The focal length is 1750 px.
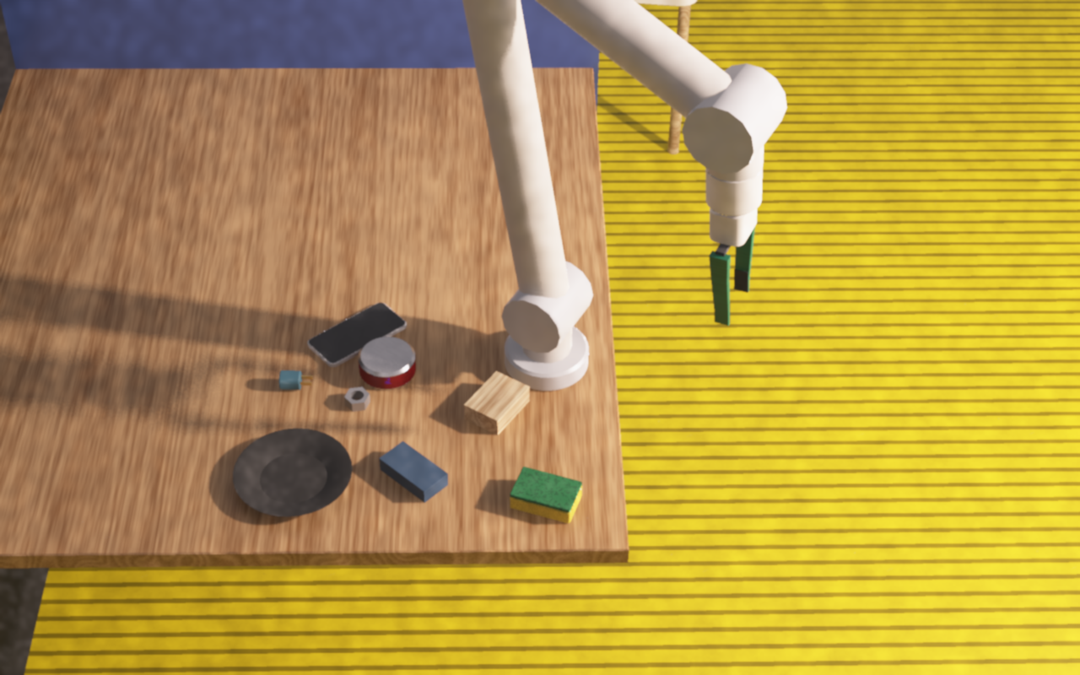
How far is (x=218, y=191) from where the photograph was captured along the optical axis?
2.92 m

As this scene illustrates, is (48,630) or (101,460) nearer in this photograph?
(101,460)

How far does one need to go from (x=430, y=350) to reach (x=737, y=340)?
4.470 ft

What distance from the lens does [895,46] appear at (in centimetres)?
471.5

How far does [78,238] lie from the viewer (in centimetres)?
283.0

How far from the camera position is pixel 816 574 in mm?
3396

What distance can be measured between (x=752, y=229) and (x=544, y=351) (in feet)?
1.34

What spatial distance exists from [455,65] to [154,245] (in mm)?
687

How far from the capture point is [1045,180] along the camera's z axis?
4.30 meters

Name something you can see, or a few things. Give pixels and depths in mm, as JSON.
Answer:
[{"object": "sponge", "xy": [546, 494], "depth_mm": 2403}, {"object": "charger", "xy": [293, 380], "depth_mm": 2567}]

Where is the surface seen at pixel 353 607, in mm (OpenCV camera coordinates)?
(-356, 515, 3323)

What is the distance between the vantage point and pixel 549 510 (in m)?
2.40

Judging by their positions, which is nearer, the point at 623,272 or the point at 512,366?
the point at 512,366

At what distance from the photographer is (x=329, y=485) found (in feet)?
8.00

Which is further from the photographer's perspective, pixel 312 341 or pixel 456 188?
pixel 456 188

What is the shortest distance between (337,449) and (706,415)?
1381 millimetres

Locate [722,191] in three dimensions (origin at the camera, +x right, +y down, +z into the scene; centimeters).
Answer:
(23.1, -18.4, 220.6)

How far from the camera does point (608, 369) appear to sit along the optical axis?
103.32 inches
